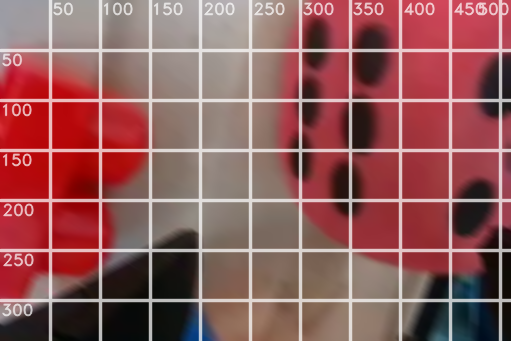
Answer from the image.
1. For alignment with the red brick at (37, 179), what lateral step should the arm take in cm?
7.6 to the left
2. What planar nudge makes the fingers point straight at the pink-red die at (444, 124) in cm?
2.5 to the right, then 2.9 up
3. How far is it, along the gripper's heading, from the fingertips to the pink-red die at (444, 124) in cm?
0.6
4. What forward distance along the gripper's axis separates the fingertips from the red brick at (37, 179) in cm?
0.7
